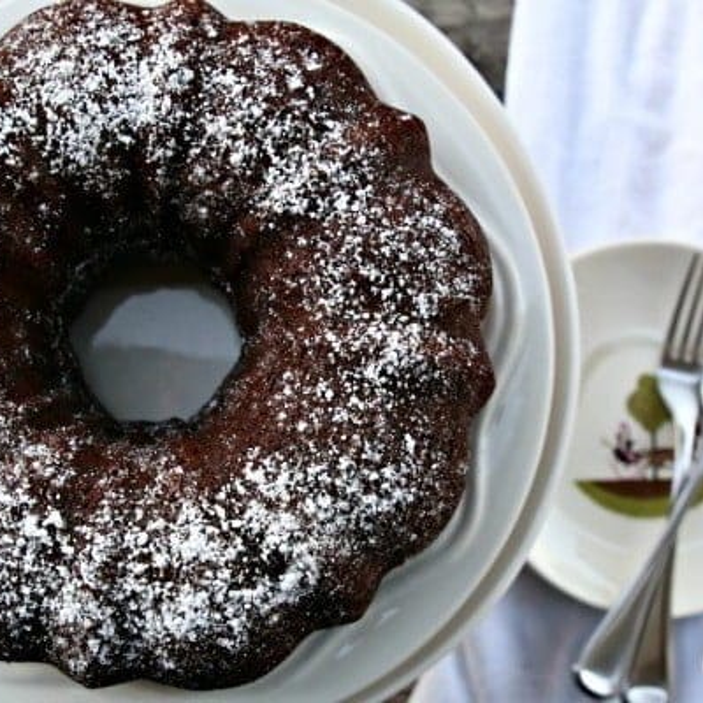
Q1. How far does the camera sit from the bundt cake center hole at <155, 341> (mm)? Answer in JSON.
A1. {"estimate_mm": 667}

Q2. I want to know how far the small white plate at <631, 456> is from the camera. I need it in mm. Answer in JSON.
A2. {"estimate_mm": 732}

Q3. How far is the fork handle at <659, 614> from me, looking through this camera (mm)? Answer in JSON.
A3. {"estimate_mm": 706}

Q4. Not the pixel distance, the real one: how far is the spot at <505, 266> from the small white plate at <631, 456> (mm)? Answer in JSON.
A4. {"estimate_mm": 122}

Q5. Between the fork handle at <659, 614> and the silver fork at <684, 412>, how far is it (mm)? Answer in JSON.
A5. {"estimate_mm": 81}

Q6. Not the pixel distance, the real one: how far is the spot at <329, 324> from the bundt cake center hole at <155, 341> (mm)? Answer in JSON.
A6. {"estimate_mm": 84}

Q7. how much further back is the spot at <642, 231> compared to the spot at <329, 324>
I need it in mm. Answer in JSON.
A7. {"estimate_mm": 136}

